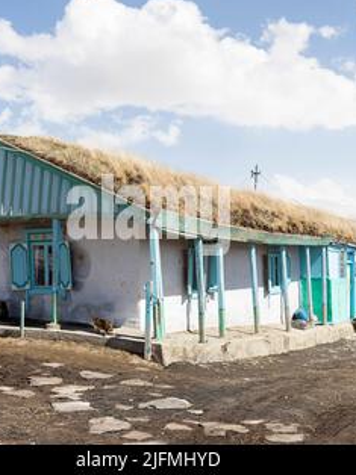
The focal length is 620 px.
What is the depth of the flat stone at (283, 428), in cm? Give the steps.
Edge pixels: (265, 427), (297, 429)
Actual size ≈ 35.6 cm
Size in pixels = √((297 − 265)² + (429 − 427)²) = 32 px
Distance from the camera = focal length × actual size / size in pixels = 620 × 35.6 / 32 = 689.8 cm
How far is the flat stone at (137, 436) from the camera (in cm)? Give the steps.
Edge pixels: (121, 436), (153, 436)
Actual size ≈ 32.7 cm
Size in pixels = 153 − 121 = 32 px
Distance from the camera = focal length × actual size / size in pixels = 620 × 32.7 / 32 = 633.6 cm
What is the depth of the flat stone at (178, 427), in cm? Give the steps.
Edge pixels: (164, 426), (193, 428)
Actual size ≈ 32.2 cm
Size in pixels = √((193 − 164)² + (428 − 426)²) = 29 px
Distance from the camera = focal length × actual size / size in pixels = 620 × 32.2 / 29 = 688.4 cm
